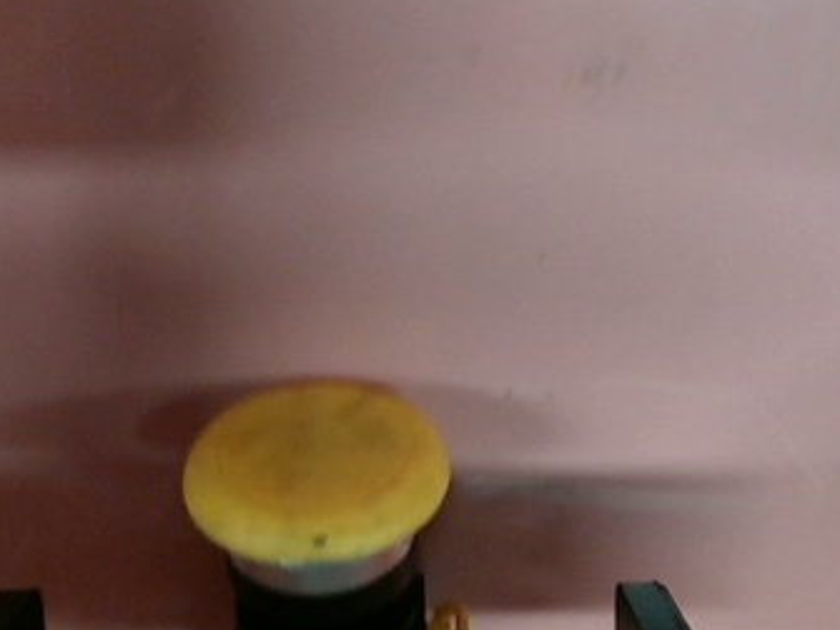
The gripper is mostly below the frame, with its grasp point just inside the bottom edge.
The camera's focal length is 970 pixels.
Input: alignment move for the button at (317, 520) in mm? No need to be exact.
Output: 0 mm left; 28 mm up
Input: What depth would a depth sensor at the camera report for the button at (317, 520) in mm? No need to be exact.
Output: ~132 mm
